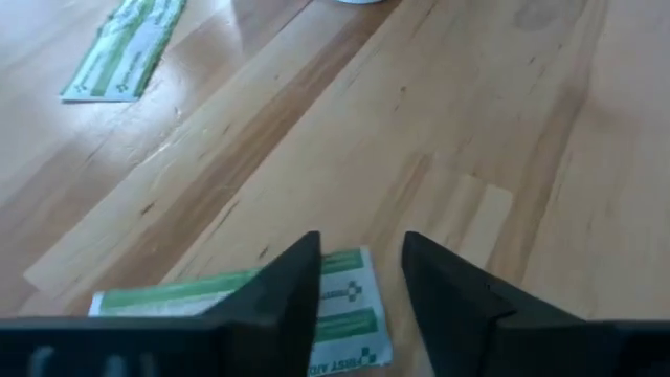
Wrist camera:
Q: How far sideways must you move the gripper to be aligned with the pale green-printed bandage packet at column 352, row 344?
A: Left by 6 mm
Q: Work out whether, in its camera frame, the gripper shifts up or down to point straight at the pale green-printed bandage packet at column 352, row 344.
(A) up
(B) down
A: B
